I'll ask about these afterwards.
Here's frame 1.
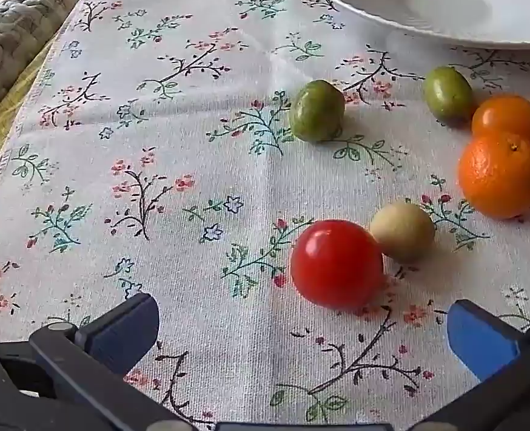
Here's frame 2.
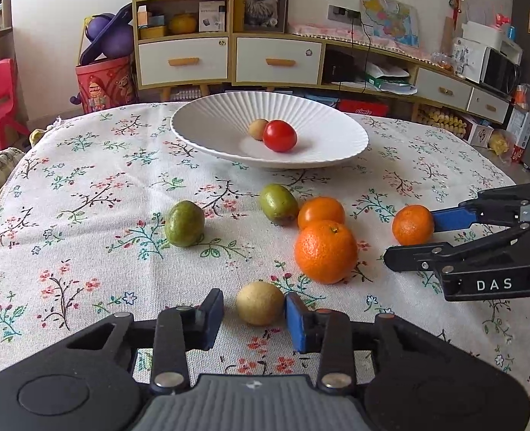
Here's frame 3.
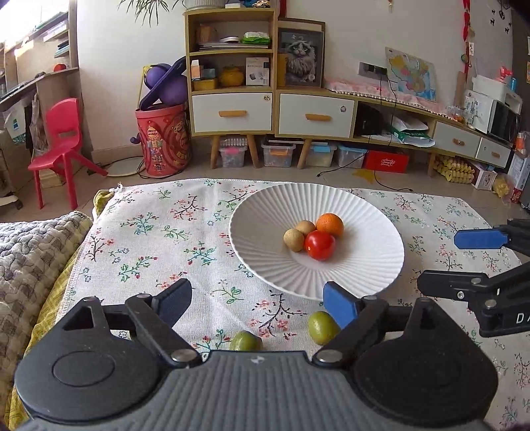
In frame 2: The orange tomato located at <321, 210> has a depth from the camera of 0.198 m.
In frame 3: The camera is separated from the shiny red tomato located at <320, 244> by 0.272 m.
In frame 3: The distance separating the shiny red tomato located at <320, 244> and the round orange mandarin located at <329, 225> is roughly 0.034 m.
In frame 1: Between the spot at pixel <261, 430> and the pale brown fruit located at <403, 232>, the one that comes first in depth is the spot at pixel <261, 430>.
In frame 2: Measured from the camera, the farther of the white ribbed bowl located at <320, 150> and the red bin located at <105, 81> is the red bin.
